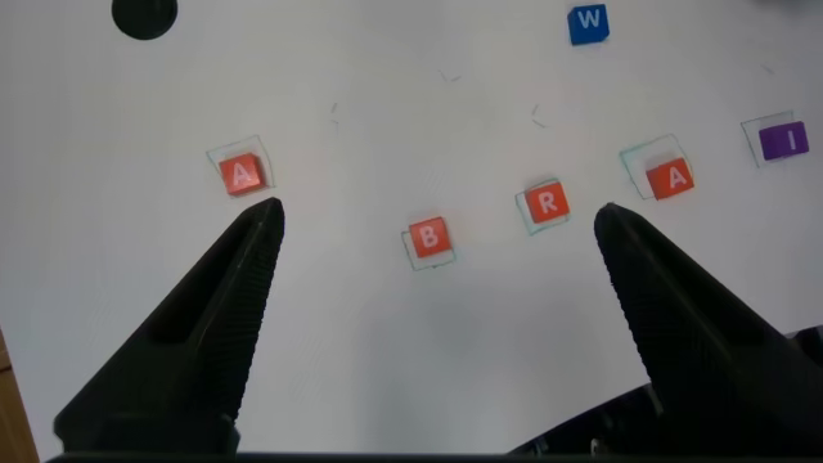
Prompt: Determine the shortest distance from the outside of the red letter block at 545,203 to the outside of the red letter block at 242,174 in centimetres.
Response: about 23.0 cm

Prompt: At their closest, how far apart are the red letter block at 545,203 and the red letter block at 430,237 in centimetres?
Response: about 7.5 cm

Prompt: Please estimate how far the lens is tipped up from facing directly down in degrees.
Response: about 4 deg

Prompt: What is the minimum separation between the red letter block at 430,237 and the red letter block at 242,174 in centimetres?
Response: about 13.2 cm

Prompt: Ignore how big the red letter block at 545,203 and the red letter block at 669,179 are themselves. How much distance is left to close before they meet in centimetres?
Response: about 8.1 cm

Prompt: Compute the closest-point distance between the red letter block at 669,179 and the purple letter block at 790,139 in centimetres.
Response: about 8.2 cm

